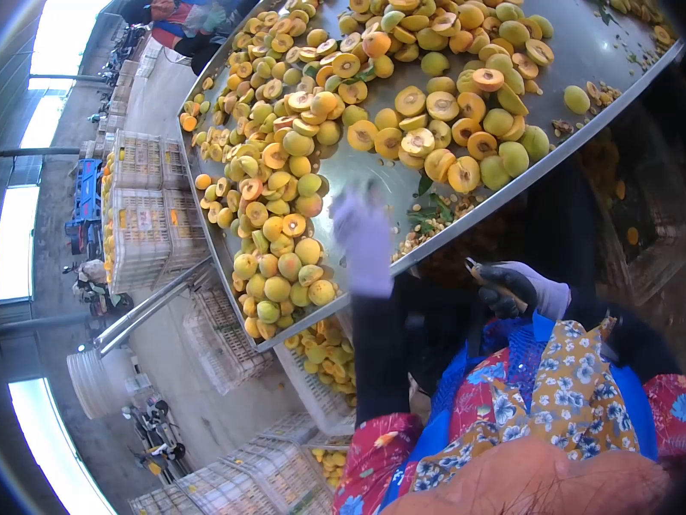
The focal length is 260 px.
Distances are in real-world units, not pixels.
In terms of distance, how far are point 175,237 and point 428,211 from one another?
40.75 inches

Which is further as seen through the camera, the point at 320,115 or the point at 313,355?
the point at 313,355

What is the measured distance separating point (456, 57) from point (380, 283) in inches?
19.51

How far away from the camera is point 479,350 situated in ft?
1.319

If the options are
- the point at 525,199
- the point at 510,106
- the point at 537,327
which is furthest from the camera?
the point at 525,199

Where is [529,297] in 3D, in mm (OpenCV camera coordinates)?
(269, 58, 306)

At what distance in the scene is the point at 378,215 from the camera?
1.130 ft

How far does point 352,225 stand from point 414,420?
282mm

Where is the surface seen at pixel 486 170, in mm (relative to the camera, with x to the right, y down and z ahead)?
(242, -146, 377)

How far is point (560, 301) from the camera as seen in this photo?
0.916 ft

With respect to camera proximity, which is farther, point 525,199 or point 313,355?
point 313,355

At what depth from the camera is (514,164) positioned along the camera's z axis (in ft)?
1.132

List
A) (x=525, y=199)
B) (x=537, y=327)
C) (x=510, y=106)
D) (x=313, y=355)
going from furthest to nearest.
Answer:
(x=313, y=355) → (x=525, y=199) → (x=510, y=106) → (x=537, y=327)

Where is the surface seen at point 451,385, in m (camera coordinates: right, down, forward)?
(0.136, 0.161, 0.282)

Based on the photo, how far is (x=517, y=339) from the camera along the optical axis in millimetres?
247

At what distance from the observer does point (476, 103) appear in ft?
1.147

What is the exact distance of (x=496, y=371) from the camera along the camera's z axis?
270 mm

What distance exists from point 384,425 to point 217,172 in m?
0.914

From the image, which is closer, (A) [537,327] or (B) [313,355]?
(A) [537,327]

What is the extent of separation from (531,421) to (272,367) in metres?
1.421

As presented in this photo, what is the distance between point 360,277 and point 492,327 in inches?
10.96

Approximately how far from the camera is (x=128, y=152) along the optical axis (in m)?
0.885

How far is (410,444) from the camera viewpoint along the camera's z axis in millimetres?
271
